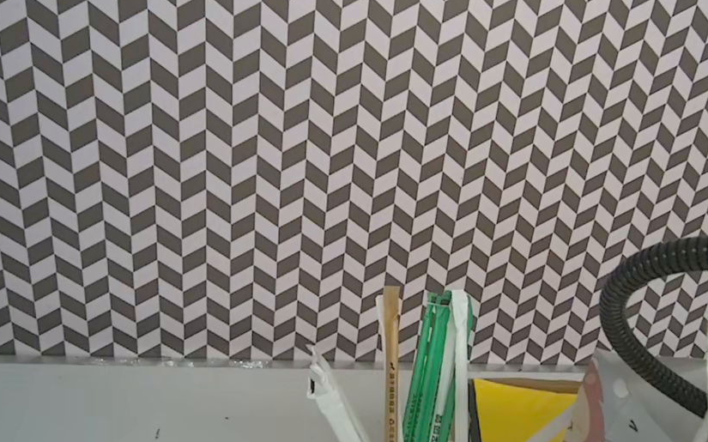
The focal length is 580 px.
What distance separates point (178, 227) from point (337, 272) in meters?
0.18

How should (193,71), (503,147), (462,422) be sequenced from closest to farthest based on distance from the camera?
1. (462,422)
2. (193,71)
3. (503,147)

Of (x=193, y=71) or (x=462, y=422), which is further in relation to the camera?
(x=193, y=71)

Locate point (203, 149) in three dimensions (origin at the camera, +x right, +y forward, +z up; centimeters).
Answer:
(-14.8, 61.2, 6.6)

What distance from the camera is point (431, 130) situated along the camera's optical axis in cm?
61.3

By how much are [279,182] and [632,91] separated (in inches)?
15.79

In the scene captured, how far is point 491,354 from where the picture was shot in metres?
0.72

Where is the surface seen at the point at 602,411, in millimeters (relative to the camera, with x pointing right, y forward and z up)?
(116, 251, -82)

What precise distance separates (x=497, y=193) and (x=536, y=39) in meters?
0.16

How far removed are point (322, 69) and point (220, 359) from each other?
0.34m

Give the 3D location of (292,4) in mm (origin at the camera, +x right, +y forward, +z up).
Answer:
(-52, 563, 192)

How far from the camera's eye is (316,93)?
0.59m

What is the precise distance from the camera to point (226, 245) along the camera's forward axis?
649 millimetres

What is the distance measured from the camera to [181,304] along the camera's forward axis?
66.9 cm

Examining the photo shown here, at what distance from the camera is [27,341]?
67.4cm

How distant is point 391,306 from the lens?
0.41 m

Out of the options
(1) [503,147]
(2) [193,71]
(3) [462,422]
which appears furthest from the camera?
(1) [503,147]

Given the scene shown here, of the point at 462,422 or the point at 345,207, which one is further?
the point at 345,207

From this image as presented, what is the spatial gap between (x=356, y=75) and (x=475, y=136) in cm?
14.2

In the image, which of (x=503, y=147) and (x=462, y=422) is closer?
(x=462, y=422)

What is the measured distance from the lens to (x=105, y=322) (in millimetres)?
672

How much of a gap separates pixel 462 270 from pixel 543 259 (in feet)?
0.33

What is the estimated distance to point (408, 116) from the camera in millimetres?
606
